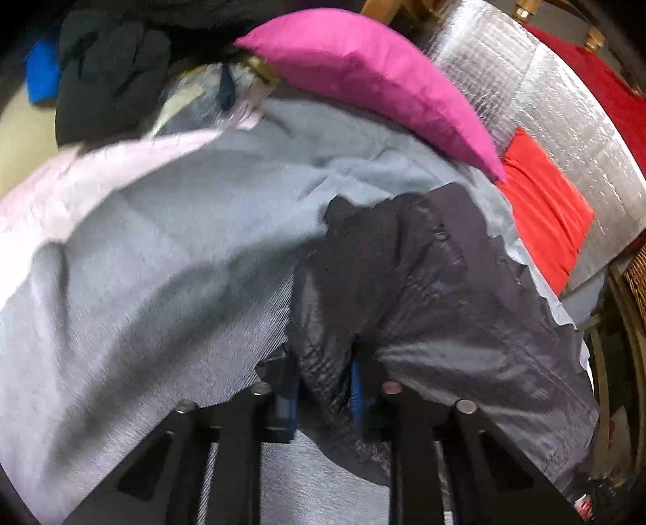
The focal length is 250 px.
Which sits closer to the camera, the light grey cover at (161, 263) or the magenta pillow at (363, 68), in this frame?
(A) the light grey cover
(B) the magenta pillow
(A) the light grey cover

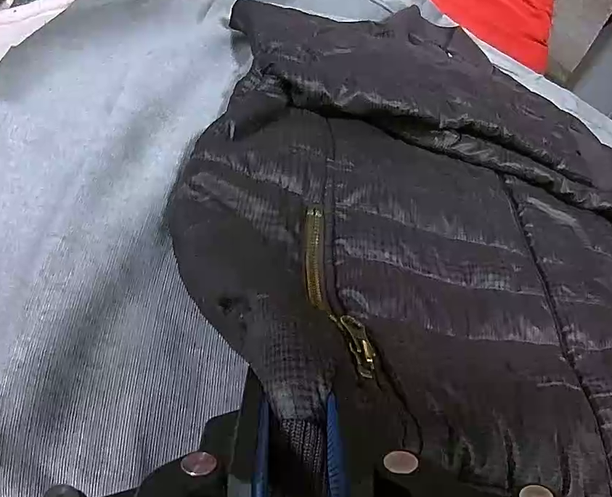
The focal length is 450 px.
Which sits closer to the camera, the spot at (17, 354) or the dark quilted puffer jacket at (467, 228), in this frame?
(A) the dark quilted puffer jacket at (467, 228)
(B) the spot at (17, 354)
(B) the spot at (17, 354)

